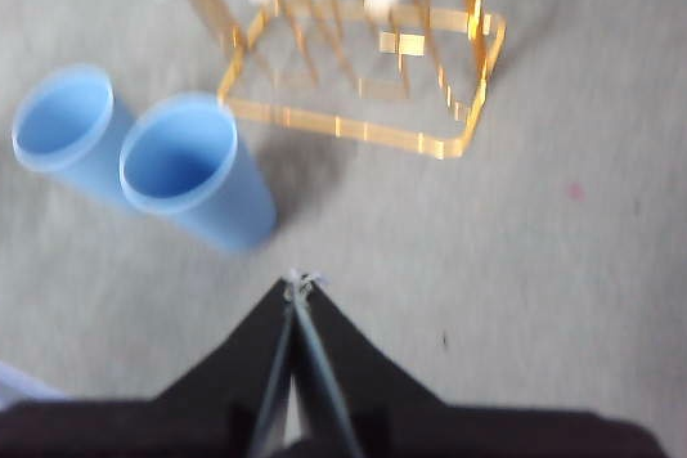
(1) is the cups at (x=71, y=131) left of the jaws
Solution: Yes.
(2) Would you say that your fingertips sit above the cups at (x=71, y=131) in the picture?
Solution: No.
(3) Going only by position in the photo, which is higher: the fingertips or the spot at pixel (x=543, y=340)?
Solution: The fingertips.
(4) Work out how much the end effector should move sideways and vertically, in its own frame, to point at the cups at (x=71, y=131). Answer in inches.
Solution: 7.3 in to the left, then 2.4 in down.
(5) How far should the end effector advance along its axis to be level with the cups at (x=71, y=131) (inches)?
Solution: ~13.3 in.
